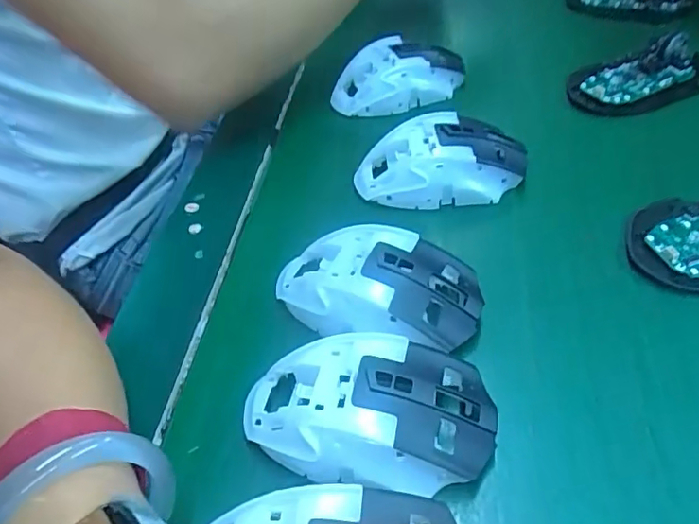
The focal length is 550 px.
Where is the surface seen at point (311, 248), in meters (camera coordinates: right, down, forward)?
(-0.022, -0.008, 0.329)

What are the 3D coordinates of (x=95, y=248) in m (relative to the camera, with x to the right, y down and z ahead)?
(-0.264, -0.014, 0.583)

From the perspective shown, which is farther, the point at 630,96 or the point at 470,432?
the point at 630,96

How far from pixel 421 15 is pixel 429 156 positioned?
0.34 m

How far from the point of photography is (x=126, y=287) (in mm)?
607

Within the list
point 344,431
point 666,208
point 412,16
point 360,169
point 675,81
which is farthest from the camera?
point 412,16

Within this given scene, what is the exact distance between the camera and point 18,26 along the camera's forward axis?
46.8 cm

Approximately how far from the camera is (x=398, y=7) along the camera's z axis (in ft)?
1.90

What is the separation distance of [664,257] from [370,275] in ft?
0.56

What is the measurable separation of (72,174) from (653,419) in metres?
0.54

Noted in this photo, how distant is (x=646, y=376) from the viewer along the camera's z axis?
0.28 m

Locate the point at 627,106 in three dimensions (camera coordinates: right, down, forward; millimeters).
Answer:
(213, -119, 419)

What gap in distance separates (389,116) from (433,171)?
122 millimetres

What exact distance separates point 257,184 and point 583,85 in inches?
10.56

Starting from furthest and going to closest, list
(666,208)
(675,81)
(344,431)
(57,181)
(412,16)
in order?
1. (412,16)
2. (57,181)
3. (675,81)
4. (666,208)
5. (344,431)

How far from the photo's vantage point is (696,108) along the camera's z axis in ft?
1.37

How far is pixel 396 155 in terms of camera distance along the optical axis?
37.5 cm

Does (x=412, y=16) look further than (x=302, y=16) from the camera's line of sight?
Yes

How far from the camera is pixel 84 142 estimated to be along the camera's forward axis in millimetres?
558

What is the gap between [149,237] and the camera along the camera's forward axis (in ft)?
1.99

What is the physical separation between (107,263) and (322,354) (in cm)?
40.9

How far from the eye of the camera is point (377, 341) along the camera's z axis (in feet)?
0.85

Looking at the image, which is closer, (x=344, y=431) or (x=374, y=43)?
(x=344, y=431)
